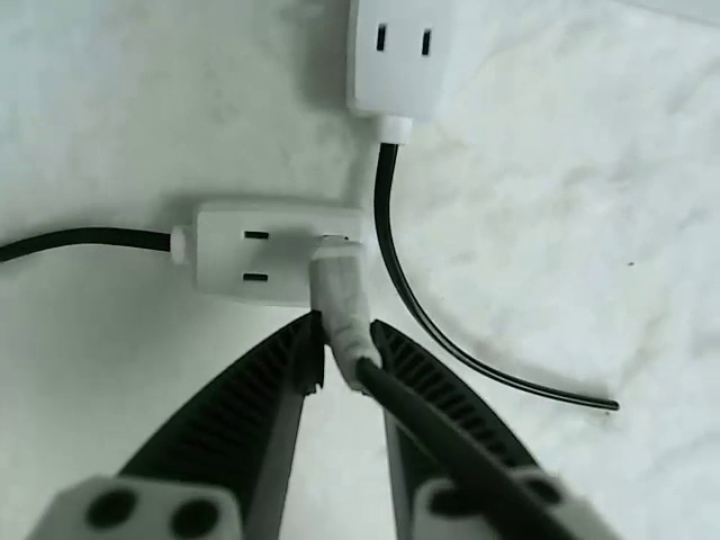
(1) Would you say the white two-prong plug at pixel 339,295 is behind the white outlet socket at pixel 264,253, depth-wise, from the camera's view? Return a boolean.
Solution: False
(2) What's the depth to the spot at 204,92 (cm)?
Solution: 15.2 cm
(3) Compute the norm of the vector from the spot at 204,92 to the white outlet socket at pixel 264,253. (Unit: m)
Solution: 0.052 m
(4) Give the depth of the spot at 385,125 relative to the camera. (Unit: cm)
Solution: 14.5 cm
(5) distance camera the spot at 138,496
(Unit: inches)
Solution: 2.8 in
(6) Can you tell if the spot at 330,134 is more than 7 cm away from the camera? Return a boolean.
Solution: True
